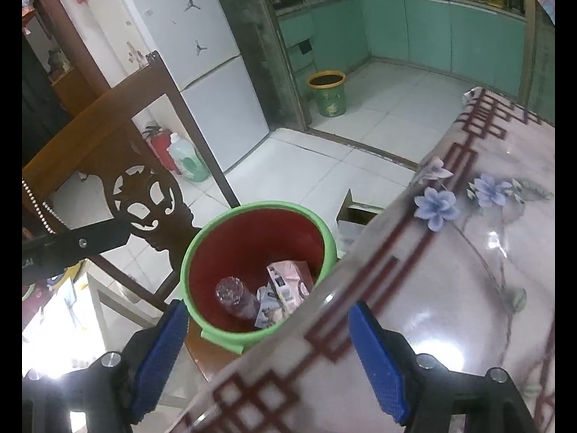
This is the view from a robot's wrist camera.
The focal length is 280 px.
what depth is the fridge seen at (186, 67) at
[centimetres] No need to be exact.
120cm
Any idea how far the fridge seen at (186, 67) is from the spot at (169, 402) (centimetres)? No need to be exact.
147cm
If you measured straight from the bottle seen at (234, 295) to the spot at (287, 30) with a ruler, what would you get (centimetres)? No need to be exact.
173cm
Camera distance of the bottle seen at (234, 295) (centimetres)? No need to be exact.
46cm
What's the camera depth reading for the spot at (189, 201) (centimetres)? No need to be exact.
162cm
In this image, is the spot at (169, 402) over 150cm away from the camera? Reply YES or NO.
NO
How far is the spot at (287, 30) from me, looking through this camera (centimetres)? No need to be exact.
153cm
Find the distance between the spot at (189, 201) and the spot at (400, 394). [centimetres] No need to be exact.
169cm
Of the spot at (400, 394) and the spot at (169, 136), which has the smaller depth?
the spot at (400, 394)
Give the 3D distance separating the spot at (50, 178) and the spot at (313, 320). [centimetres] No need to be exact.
54cm
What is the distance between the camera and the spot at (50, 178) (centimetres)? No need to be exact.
39cm
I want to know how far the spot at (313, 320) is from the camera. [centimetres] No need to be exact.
25cm
